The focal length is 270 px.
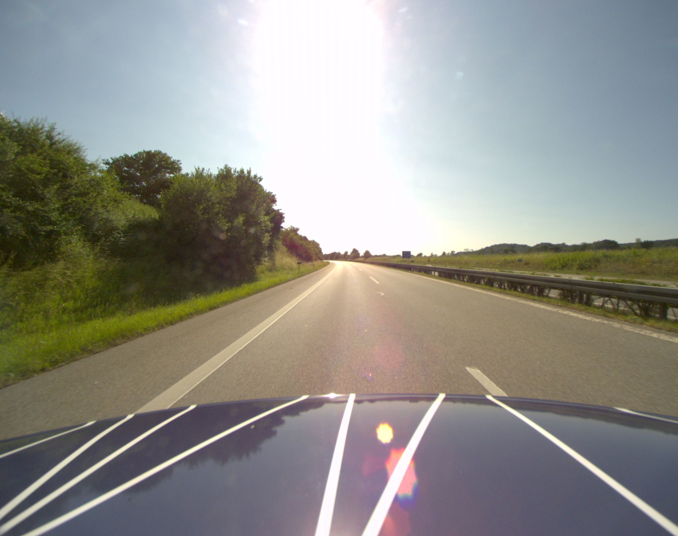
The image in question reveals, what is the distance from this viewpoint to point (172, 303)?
39.1ft

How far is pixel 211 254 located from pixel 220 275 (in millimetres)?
3762

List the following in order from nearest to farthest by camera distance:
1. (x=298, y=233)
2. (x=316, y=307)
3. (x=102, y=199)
1. (x=316, y=307)
2. (x=102, y=199)
3. (x=298, y=233)

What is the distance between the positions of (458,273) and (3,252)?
59.9ft

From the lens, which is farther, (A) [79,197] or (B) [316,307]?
(A) [79,197]

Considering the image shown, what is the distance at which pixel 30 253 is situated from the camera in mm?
8790

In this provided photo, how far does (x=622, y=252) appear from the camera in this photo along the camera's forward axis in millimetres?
24928

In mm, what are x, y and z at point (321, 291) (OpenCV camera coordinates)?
(-856, 1195, 13522)

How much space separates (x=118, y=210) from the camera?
1569 cm

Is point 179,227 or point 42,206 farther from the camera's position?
point 179,227

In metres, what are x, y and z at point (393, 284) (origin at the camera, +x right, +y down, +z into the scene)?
(3.30, 0.96, 15.79)

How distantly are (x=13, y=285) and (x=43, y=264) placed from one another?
1.47 metres

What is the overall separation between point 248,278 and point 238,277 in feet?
6.93

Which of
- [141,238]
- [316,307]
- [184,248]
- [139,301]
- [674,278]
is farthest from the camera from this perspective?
[674,278]

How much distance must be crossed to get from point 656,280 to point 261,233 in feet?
92.9

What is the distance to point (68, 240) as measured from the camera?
400 inches

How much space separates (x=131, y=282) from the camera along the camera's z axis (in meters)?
11.7

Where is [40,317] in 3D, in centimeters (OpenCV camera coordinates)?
(-816, 134, 779)

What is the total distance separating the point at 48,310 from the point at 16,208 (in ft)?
10.7

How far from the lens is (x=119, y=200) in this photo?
48.5 feet

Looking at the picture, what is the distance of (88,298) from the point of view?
9540mm

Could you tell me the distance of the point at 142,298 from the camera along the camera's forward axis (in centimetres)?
1132

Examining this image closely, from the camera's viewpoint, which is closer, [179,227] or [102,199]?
[102,199]
